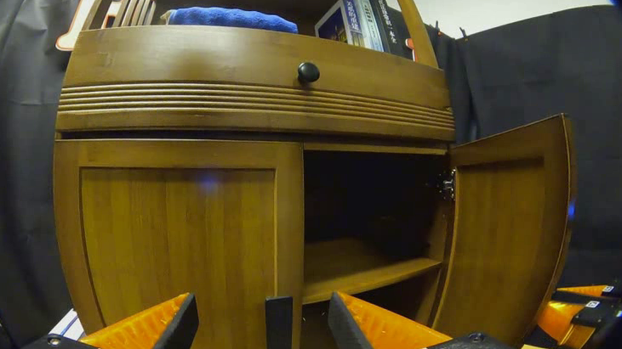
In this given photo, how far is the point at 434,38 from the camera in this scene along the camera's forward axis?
1073mm

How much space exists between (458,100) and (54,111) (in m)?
1.395

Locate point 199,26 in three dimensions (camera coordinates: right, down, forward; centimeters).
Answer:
(-12.4, -20.1, 25.8)

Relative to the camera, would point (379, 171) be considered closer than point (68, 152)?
No

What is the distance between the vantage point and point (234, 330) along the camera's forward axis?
272 mm

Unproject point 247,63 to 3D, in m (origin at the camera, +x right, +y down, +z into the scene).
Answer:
(-0.068, -0.144, 0.278)

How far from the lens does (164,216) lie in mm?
241

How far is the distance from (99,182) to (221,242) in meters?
0.148

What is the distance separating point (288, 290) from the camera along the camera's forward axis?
30.0 cm

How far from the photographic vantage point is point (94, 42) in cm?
20.1

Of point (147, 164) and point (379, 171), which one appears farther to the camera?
point (379, 171)

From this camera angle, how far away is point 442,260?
410 millimetres

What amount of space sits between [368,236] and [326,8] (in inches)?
29.71

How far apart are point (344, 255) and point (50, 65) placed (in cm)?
90.0

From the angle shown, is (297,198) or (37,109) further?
(37,109)

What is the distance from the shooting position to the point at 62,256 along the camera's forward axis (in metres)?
0.183

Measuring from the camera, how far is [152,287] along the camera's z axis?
0.232 metres
